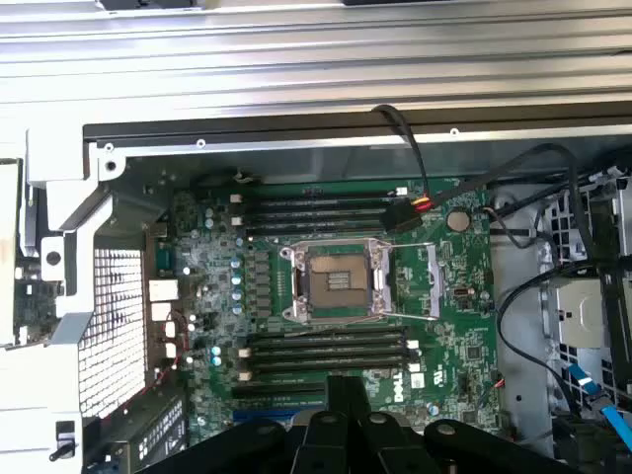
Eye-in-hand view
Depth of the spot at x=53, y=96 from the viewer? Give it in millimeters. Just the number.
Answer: 381
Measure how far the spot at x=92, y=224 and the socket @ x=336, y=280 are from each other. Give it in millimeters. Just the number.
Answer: 206
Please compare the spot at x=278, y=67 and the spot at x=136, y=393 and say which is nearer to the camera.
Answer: spot at x=136, y=393
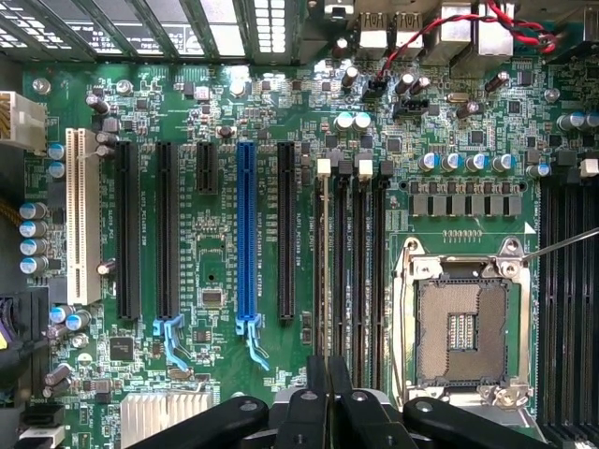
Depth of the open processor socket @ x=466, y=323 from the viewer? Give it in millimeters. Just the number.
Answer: 201
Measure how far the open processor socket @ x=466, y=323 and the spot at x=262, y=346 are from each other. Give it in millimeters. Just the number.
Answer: 113
